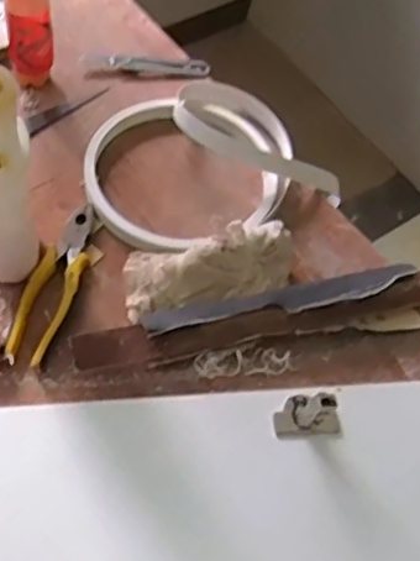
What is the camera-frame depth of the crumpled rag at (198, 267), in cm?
77.6
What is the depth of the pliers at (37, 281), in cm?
77.6
